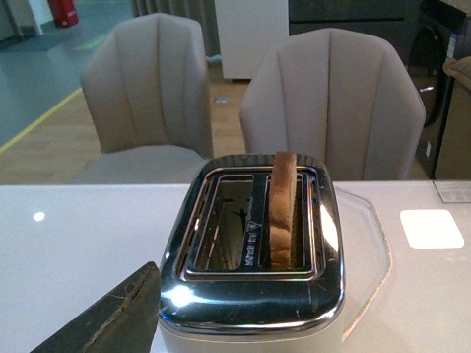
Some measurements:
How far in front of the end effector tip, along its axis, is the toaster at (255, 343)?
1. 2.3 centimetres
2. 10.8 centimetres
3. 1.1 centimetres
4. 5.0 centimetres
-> 2
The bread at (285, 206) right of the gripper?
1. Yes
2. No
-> 2
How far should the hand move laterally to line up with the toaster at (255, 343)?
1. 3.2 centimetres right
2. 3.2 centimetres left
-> 2
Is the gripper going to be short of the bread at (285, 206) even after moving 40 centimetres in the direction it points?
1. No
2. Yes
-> 1
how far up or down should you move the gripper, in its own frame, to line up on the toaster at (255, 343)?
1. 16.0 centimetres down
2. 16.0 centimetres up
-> 1
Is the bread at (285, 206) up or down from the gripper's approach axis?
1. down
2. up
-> 1
